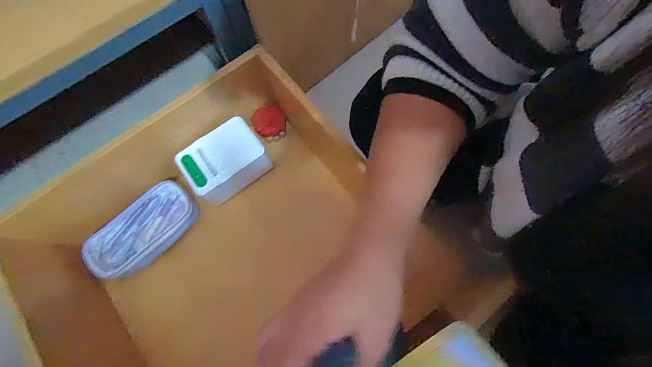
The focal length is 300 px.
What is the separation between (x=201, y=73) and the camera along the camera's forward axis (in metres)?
0.814

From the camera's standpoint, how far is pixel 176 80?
79.4 centimetres

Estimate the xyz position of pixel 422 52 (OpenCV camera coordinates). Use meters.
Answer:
(0.085, -0.116, 0.269)

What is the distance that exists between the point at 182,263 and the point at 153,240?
0.294 feet

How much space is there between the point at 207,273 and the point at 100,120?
46.8 centimetres

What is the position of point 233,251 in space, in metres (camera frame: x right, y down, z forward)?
(-0.211, 0.155, 0.694)

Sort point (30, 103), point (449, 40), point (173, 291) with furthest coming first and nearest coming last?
point (173, 291) > point (30, 103) > point (449, 40)

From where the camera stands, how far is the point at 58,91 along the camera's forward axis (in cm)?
41.6

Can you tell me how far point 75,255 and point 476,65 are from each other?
0.681 m

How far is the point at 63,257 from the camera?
528 mm

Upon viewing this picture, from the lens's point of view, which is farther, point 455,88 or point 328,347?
point 455,88

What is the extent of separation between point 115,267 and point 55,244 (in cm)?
9.9

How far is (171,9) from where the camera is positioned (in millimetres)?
425

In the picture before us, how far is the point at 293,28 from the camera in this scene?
612 millimetres

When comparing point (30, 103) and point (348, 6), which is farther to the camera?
point (348, 6)

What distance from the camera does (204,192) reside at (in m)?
0.572

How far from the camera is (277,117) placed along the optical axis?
0.665 m

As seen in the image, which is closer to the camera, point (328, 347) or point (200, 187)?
point (328, 347)

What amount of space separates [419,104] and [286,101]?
448mm

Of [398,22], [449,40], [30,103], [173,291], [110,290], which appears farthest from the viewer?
[398,22]

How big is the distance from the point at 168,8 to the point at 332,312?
45.0 centimetres

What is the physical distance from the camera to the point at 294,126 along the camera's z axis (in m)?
0.683

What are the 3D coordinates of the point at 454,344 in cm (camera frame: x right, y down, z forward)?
(9.2, 11.6, 21.9)
